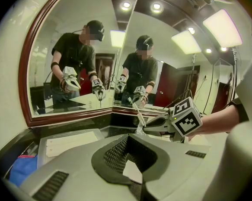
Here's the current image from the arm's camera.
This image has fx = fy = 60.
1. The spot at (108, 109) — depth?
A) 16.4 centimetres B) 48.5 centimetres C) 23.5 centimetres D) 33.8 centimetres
D
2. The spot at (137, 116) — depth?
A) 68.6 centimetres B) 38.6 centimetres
B
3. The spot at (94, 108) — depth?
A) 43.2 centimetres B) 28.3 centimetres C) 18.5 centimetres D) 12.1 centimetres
B
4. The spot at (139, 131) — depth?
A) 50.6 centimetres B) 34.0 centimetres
B
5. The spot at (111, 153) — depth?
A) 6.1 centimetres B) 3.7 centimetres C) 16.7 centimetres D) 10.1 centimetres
A
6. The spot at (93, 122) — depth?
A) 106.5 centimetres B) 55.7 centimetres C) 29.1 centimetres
C
